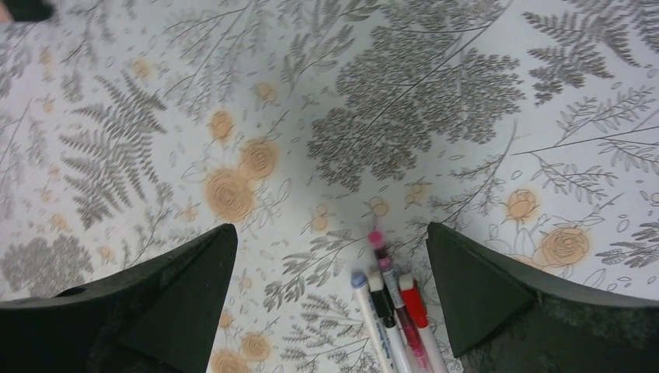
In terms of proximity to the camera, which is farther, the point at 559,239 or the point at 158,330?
the point at 559,239

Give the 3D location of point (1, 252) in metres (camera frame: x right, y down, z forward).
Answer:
(-0.355, 0.066, 0.358)

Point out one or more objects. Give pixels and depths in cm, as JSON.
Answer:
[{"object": "pens", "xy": [388, 312], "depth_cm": 24.9}]

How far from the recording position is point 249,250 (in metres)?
0.28

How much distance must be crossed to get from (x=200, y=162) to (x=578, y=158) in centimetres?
26.6

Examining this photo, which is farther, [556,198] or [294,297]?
[294,297]

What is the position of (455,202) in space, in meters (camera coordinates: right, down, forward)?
(0.084, 0.008, 0.229)

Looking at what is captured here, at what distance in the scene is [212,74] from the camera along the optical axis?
0.25 m

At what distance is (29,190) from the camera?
32.6 centimetres

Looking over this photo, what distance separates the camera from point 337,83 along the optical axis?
0.23m

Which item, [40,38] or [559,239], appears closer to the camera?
[559,239]

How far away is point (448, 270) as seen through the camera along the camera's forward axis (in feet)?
0.40

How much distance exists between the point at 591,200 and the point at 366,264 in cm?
15.3

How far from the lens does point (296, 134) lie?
24.5cm

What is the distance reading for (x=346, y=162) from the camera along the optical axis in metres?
0.24

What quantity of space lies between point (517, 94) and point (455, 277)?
144 mm

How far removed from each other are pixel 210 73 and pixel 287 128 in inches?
2.87

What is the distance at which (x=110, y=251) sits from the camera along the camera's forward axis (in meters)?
0.32
